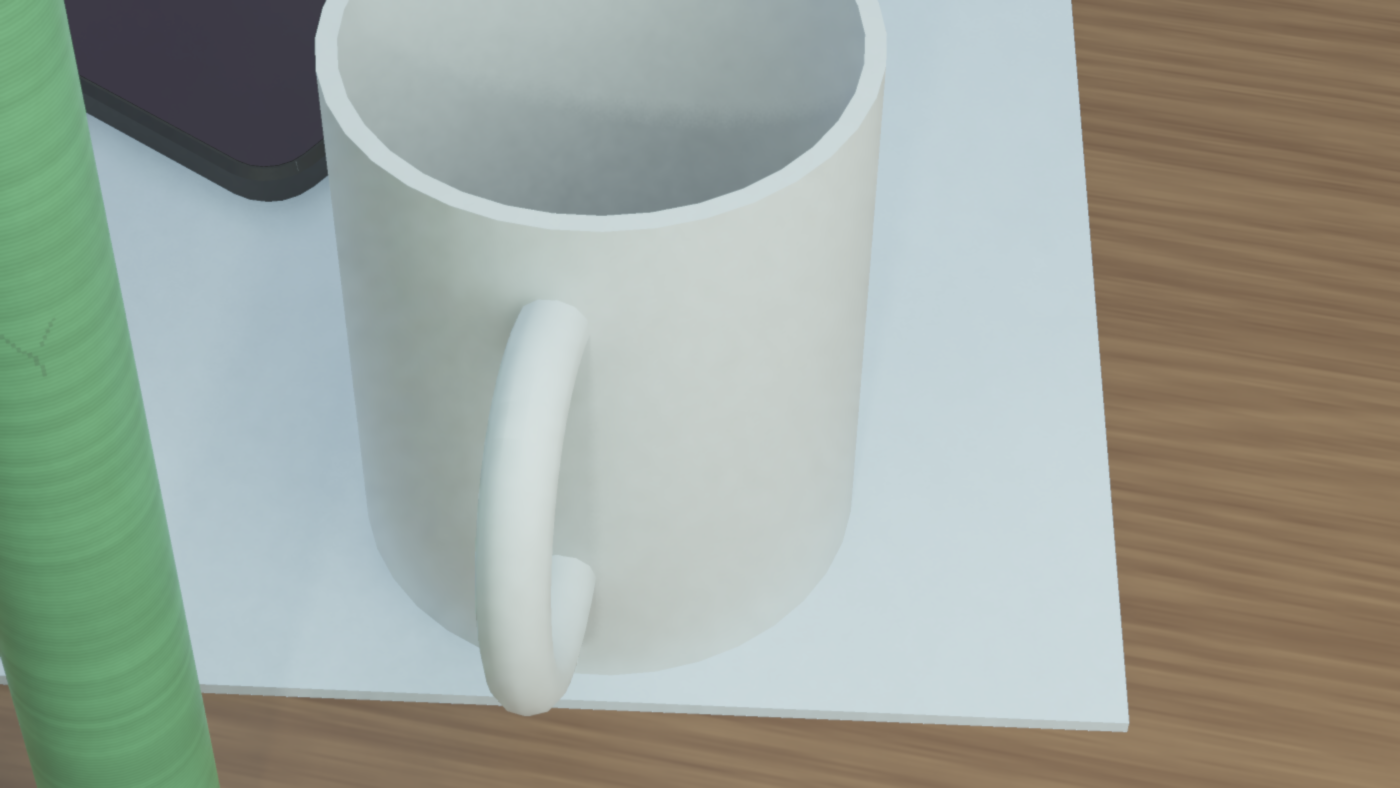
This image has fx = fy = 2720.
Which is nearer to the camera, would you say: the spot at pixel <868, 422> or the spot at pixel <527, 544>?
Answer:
The spot at pixel <527, 544> sits closer.
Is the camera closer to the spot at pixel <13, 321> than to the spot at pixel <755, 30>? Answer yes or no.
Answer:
yes
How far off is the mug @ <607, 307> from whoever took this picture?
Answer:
Roughly 36.1 centimeters.
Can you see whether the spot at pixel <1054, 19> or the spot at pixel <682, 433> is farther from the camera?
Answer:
It would be the spot at pixel <1054, 19>.
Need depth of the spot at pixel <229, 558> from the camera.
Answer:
I'd estimate 43.4 centimeters.
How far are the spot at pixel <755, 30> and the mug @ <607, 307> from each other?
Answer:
roughly 7.2 centimeters
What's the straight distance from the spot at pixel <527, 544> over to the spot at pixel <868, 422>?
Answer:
Best guess: 12.1 centimeters.
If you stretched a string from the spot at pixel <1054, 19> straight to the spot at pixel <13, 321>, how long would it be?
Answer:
Just about 28.3 centimeters.
